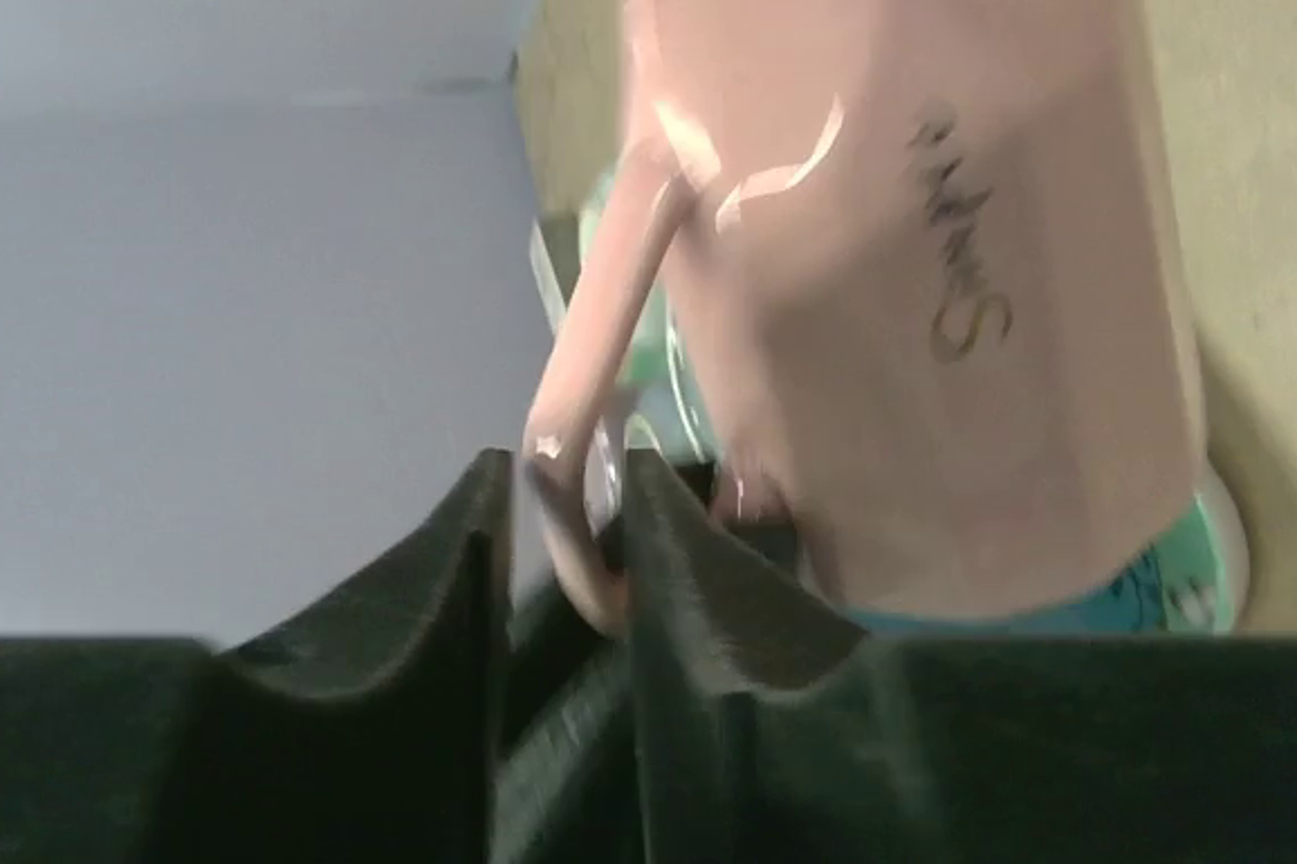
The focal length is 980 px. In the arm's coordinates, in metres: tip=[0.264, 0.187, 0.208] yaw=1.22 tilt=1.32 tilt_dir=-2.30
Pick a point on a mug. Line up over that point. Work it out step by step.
Mug: pixel (934, 218)
Spot straight below the gripper: (740, 439)
Offset right in the picture ~ 0.007 m
Offset up in the picture ~ 0.039 m
Picture right, in the arm's axes = (cos(yaw), sin(yaw)) = (cos(1.22), sin(1.22)) = (0.344, 0.939)
Picture up, in the arm's axes = (-sin(yaw), cos(yaw)) = (-0.939, 0.344)
Move = offset right * picture right + offset up * picture up = 0.007 * (0.344, 0.939) + 0.039 * (-0.939, 0.344) = (-0.034, 0.020) m
Target = tip + move = (0.264, 0.187) + (-0.034, 0.020) = (0.230, 0.207) m
Distance to move = sqrt((-0.034)**2 + 0.020**2) = 0.039 m
Already lined up (within 0.02 m)? 0.039 >= 0.02, so no
